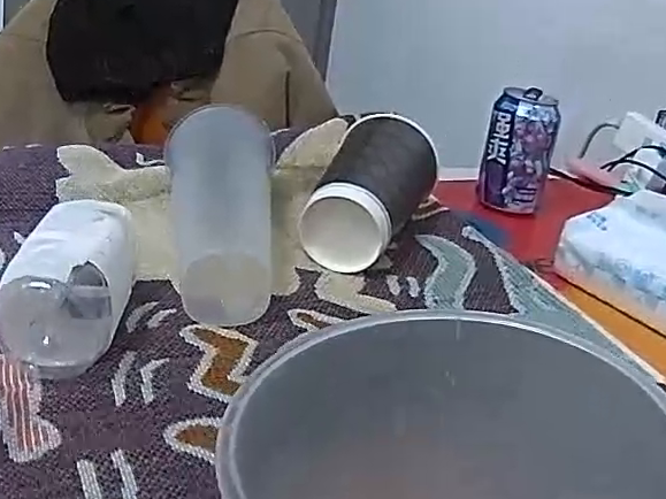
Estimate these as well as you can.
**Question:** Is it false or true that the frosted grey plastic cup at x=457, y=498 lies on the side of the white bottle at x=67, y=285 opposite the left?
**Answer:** True

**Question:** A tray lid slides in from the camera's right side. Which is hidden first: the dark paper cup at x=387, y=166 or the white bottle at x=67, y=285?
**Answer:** The dark paper cup

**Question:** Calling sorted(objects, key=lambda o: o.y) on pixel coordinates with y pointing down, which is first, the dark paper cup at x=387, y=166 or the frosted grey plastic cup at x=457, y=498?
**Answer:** The dark paper cup

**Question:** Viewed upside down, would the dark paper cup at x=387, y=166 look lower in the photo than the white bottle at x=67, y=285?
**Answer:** Yes

